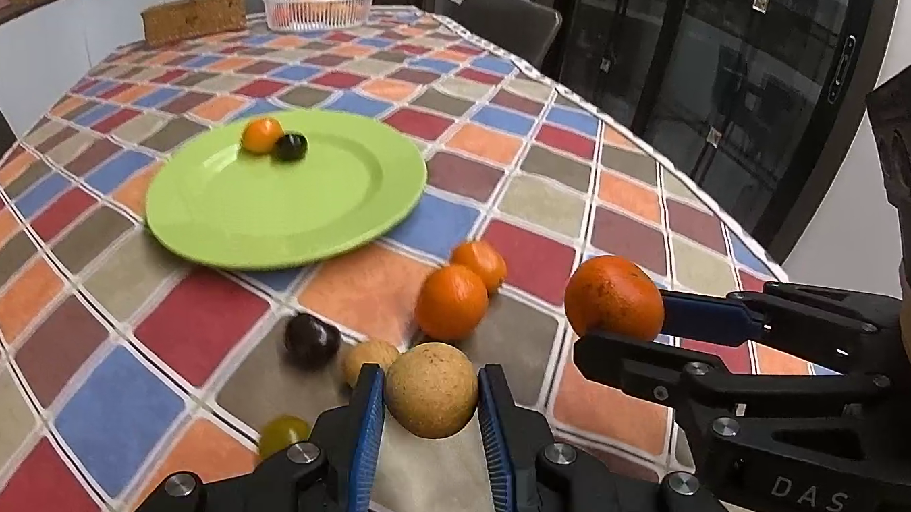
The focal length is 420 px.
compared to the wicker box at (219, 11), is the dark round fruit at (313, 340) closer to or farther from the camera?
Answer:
closer
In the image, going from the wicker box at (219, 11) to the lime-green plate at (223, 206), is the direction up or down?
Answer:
down
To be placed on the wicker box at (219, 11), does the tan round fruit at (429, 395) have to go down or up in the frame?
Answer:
up
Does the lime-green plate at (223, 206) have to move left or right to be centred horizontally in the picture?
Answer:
right
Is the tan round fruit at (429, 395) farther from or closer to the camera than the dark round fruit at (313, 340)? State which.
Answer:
closer
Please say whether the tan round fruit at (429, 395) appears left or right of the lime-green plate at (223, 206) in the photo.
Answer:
right
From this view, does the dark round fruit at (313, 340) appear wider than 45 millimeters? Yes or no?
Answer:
no
